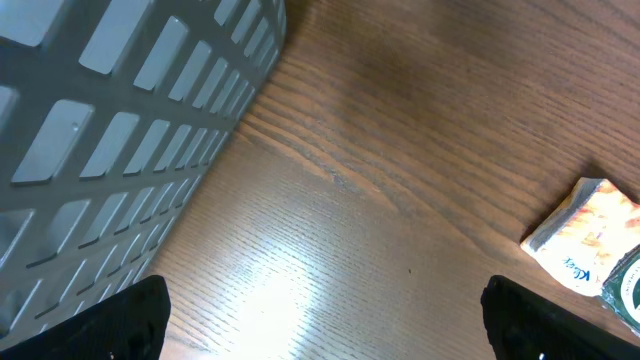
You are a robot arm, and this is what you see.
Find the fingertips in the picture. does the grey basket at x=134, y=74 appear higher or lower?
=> higher
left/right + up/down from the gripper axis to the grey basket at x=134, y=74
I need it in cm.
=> 6.6 to the left, 5.6 up
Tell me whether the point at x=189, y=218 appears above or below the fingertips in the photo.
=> above
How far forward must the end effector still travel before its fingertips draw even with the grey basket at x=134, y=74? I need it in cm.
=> 4.9
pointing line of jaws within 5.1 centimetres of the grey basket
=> no
